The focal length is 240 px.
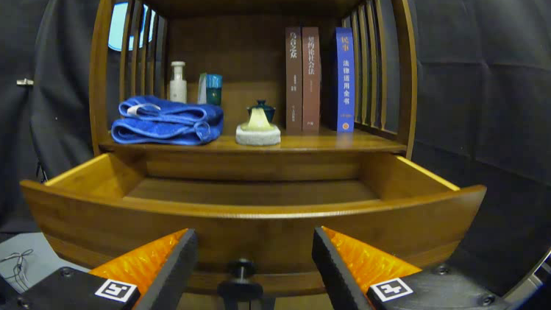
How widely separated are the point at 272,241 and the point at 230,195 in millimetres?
254

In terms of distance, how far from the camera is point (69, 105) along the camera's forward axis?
84.3 cm

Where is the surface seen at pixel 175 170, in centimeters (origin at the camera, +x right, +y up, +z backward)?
(-20.3, -3.9, -46.1)

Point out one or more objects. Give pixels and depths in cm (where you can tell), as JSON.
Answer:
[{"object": "countertop", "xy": [311, 142]}, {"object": "dark round knob", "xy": [241, 269]}, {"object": "wooden drawer", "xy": [252, 216], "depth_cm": 16.2}]

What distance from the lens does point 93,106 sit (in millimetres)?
301

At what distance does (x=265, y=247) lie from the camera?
0.561ft

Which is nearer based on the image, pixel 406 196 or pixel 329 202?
pixel 406 196

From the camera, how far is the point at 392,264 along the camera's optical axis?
0.307 feet

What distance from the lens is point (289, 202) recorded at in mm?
384

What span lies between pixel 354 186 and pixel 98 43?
554mm

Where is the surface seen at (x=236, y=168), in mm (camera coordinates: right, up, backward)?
(-76, -30, -466)

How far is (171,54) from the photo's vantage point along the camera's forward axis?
59.9cm

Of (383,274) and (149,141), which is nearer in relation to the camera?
(383,274)

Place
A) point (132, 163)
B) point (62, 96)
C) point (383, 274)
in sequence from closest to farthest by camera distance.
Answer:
point (383, 274) → point (132, 163) → point (62, 96)

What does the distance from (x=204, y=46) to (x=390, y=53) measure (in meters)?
0.767

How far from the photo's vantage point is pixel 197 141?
355 mm

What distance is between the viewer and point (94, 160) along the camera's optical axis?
0.963 ft

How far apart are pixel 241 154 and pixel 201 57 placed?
1.450 feet
